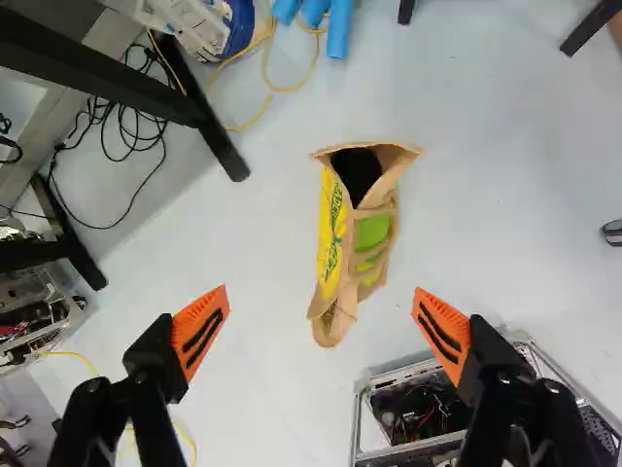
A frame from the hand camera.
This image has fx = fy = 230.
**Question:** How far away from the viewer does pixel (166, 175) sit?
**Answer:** 892 mm

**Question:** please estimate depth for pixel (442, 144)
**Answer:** 681 mm

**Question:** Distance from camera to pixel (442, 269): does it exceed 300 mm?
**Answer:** Yep

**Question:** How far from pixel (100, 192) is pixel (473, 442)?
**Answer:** 1368 mm

